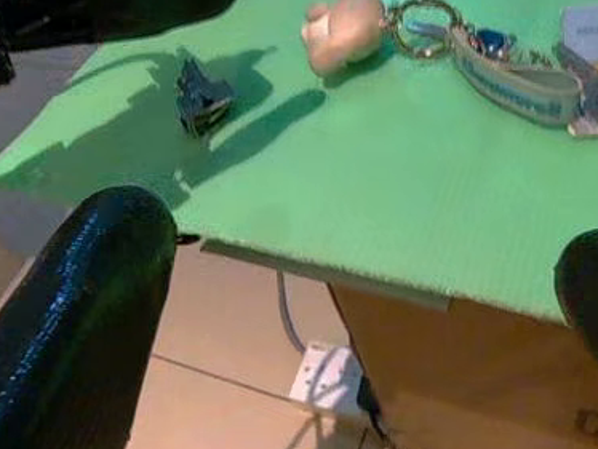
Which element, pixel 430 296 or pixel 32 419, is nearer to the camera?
pixel 32 419

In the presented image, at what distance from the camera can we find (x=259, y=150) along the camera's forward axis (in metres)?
0.264

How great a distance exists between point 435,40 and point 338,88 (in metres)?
0.048

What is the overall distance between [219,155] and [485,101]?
110mm

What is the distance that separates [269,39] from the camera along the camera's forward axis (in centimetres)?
31.2

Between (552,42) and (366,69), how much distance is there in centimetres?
7.8

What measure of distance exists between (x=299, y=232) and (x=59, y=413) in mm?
169

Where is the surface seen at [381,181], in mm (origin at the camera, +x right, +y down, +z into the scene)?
(30, -16, 235)

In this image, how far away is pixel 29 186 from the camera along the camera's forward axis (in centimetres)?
29.1

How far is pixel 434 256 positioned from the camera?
0.209 meters

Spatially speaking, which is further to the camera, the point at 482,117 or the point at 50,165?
the point at 50,165

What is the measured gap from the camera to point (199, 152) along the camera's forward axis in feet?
0.898

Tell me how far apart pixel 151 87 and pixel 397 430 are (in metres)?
0.476

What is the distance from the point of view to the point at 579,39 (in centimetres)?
25.1

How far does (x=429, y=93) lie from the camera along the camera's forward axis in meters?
0.257

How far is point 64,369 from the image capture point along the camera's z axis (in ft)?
0.220

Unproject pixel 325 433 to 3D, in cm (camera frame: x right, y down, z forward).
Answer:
(3.1, 24.2, 75.3)

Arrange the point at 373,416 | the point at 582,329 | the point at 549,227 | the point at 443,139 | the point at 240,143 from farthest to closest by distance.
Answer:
1. the point at 373,416
2. the point at 240,143
3. the point at 443,139
4. the point at 549,227
5. the point at 582,329

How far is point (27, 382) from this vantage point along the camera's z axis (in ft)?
0.209

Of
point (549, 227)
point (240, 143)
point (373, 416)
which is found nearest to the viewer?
point (549, 227)

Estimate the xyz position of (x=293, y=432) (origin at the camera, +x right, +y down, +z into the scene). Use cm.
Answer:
(-0.6, 24.4, 76.6)

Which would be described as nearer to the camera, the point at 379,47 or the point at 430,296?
the point at 430,296

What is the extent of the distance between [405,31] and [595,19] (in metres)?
0.080
